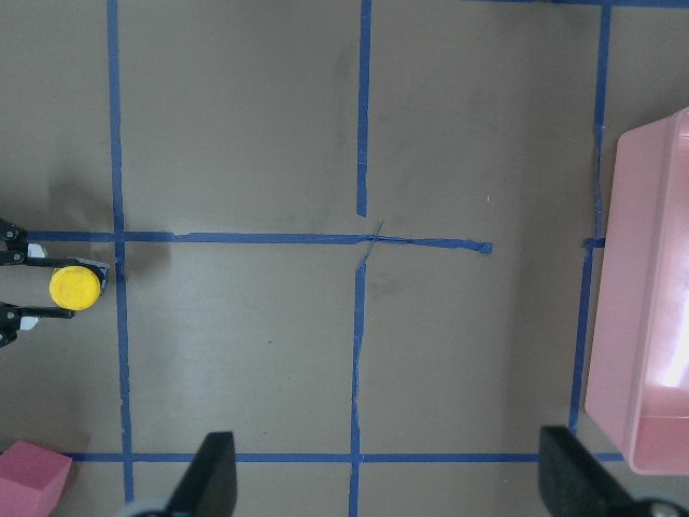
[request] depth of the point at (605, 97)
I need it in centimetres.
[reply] The depth is 50.0 cm.
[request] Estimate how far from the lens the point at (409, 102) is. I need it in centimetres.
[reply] Depth: 49.6 cm.
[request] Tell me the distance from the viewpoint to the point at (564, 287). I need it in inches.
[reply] Depth: 20.6 in.
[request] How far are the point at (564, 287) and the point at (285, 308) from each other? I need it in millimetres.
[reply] About 292 mm.
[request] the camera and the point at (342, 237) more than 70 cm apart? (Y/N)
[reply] N
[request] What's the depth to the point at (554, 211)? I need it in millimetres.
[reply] It's about 514 mm away.
